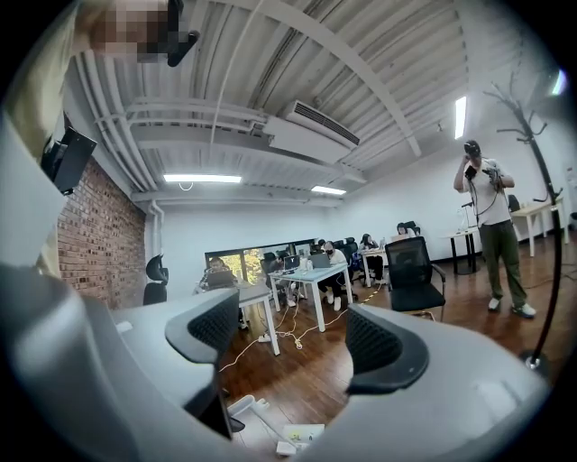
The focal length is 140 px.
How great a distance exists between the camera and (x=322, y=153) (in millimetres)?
2150

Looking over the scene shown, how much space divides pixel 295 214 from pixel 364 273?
8.473ft

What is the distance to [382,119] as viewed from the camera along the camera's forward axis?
1710 millimetres

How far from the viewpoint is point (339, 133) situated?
1.722 meters

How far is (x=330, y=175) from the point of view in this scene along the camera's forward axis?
3432 mm

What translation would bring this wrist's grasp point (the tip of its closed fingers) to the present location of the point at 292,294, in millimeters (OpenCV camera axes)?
(62, 1330, 2485)

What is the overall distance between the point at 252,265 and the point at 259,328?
6.033ft

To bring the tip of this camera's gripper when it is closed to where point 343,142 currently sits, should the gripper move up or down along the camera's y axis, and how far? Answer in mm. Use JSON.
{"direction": "up", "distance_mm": 1433}

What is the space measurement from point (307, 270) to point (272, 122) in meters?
2.079

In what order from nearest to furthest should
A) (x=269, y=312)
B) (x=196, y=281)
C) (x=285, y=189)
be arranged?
1. (x=269, y=312)
2. (x=196, y=281)
3. (x=285, y=189)

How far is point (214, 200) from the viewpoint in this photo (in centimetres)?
259.2

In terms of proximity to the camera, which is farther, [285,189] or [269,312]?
[285,189]

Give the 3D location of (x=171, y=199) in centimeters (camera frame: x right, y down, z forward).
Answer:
(-231.6, -51.6, 217.0)

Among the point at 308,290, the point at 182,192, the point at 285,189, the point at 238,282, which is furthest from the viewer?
the point at 285,189

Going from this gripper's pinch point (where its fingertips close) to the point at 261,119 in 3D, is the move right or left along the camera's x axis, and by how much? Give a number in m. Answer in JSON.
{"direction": "left", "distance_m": 0.319}

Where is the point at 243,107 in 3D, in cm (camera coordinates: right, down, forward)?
(-53.6, -138.0, 125.6)

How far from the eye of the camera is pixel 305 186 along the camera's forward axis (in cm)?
391.1

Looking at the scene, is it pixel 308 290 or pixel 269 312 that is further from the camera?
pixel 308 290

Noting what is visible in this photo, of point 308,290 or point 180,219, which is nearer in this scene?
point 180,219

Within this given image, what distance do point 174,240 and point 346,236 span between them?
4833 millimetres

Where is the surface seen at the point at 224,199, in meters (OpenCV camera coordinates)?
(-1.372, -0.549, 2.667)

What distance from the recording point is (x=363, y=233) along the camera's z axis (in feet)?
12.777

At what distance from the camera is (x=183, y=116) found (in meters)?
1.176

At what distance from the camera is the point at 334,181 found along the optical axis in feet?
12.630

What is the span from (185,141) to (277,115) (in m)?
1.260

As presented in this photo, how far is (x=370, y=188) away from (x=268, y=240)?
334.3cm

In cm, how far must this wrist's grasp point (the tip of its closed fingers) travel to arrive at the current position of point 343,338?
175.6
